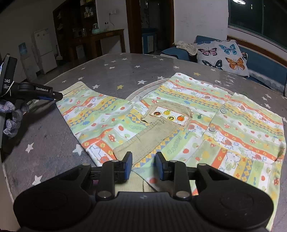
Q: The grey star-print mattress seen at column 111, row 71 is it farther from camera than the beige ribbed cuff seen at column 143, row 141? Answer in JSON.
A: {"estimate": true}
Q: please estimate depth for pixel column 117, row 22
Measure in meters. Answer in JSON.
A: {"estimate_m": 1.94}
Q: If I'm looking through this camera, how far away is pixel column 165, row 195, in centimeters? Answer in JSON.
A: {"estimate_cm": 5}
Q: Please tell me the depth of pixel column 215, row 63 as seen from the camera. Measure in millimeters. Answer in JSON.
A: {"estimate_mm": 1142}
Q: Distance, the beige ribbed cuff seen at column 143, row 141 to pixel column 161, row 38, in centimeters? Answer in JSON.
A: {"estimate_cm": 376}
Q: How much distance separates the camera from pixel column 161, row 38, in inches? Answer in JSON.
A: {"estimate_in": 121}
